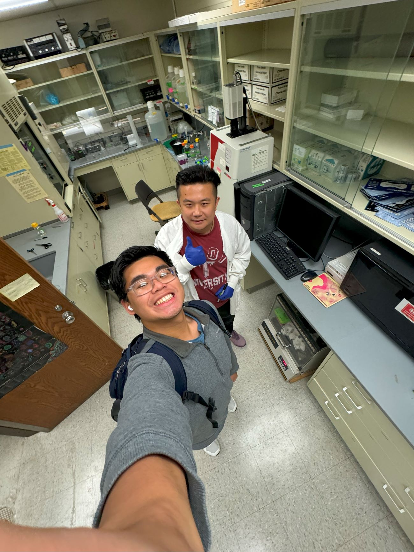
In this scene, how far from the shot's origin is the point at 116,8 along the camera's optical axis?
10.3 feet

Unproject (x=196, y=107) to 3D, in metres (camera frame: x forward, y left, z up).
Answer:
(2.93, 0.14, 2.22)

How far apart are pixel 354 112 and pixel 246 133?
787 mm

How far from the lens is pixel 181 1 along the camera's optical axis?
9.86 ft

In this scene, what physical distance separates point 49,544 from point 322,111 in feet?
6.49

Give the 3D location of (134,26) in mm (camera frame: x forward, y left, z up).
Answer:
(3316, 1088, 3728)

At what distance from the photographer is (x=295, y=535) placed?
128 cm

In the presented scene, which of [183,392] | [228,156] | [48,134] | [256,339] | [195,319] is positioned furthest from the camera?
[48,134]

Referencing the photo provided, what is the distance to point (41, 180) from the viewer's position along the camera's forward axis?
2121mm

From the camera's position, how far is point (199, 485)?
479 mm

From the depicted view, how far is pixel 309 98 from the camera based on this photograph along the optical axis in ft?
4.58

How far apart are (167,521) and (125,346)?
6.81ft

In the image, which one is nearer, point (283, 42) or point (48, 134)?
point (283, 42)

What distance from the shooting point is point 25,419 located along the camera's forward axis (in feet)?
5.37

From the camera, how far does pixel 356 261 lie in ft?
4.17

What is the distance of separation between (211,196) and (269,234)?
777mm

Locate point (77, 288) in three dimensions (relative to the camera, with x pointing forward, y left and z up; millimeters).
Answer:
(1912, 1116, -104)

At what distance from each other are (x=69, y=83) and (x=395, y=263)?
4964mm

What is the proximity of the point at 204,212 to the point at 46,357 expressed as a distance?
146cm

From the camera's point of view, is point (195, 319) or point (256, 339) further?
point (256, 339)

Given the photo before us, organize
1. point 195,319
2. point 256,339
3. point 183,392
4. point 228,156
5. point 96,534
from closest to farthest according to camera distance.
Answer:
point 96,534
point 183,392
point 195,319
point 228,156
point 256,339

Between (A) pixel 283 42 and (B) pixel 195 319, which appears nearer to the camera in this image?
(B) pixel 195 319

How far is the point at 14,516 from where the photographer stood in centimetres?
148
